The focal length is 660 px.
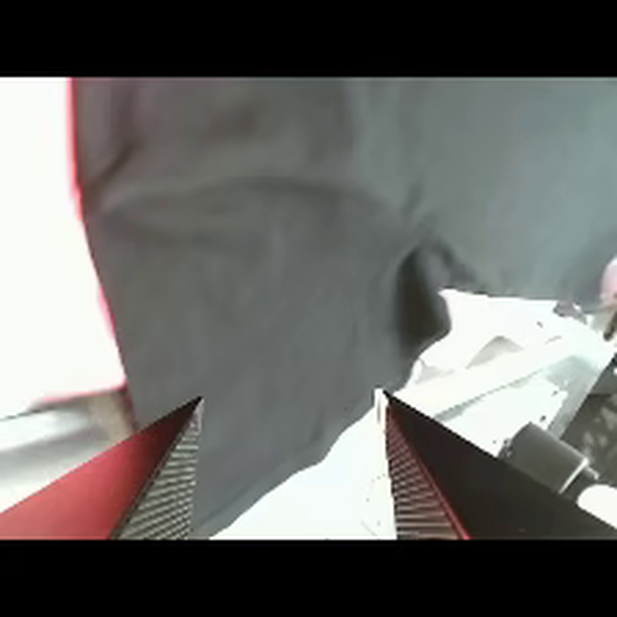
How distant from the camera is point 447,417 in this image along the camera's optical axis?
0.56 meters

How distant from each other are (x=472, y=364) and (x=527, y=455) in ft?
0.77

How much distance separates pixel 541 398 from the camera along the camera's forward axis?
2.614ft

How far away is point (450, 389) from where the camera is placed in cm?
52.5

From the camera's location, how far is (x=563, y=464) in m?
0.70

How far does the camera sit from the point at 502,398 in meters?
0.66

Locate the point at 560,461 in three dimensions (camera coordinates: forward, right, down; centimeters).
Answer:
(70.3, 29.0, 15.1)

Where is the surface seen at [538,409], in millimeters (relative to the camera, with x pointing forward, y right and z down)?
(797, 302, 108)

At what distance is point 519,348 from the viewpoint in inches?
24.10

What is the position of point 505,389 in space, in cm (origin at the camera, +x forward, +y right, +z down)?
(65.2, 21.4, 7.0)

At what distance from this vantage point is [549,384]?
81.0cm

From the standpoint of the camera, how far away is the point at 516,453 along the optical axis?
72.0cm

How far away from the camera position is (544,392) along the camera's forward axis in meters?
0.80
